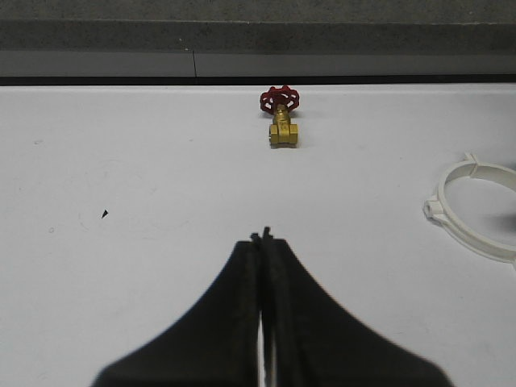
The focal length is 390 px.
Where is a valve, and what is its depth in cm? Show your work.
Location: (280, 101)
Edges: (279, 88), (279, 143)
Size in pixels = 143 - 88 = 55 px
True size ≈ 7.2 cm
Depth = focal length · true size / size in pixels = 390 · 7.2 / 55 = 51.1 cm
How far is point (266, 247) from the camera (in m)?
0.114
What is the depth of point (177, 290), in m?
0.358
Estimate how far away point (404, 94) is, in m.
0.571
